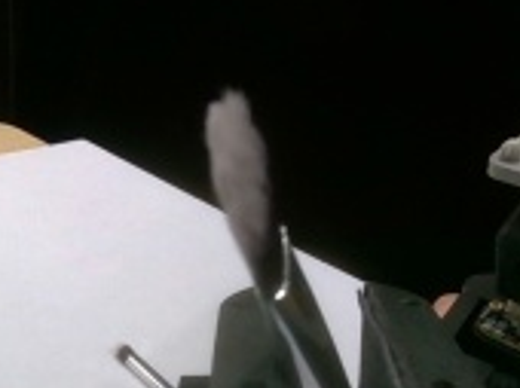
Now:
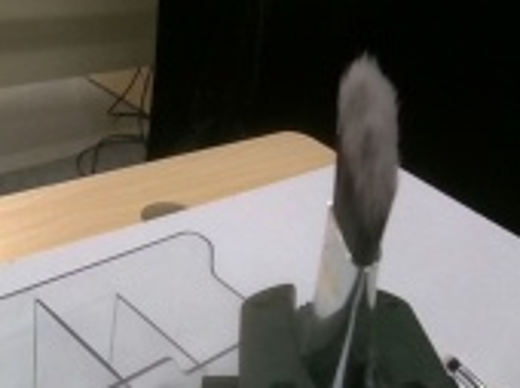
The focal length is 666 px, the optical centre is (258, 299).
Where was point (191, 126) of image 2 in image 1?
out of view
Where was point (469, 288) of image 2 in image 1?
[172, 268]
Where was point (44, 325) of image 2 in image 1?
out of view
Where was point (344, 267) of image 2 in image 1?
moved
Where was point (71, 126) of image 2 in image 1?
out of view
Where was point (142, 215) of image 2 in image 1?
out of view
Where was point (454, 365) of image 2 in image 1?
[129, 349]
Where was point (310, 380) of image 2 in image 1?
on the gripper
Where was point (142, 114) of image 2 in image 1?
out of view
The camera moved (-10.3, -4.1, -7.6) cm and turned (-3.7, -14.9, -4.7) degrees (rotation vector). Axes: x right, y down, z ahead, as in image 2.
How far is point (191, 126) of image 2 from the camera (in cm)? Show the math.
In image 1: out of view, so can't triangulate
Estimated depth ≈ 155.7 cm
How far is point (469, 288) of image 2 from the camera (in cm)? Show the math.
In image 1: (172, 268)
Lens distortion: small
Corrected for the turn = (172, 268) rotated by (3.7, 14.9, 4.7) degrees = (351, 225)
Disparity in x = 351 - 469 = -118 px
Pixels from centre = 351 - 258 = 93 px
Depth = (focal length * move right - pixels from centre * move ahead) / disparity = (666 * (-10.3) - 93 * (-7.6)) / (-118) = (-6859.8 - (-706.8)) / (-118) = -6153 / (-118) = 52.1 cm
